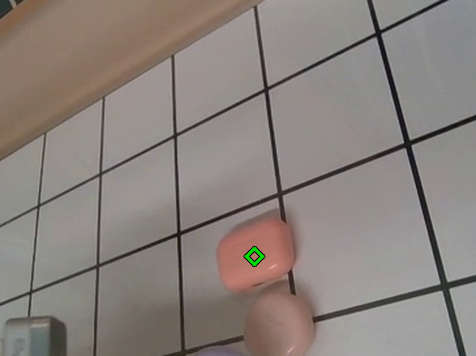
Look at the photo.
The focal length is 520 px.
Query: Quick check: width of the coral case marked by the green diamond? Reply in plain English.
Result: Best guess: 5.8 centimetres.
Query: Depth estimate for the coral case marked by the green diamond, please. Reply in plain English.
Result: I'd say 35.9 centimetres.
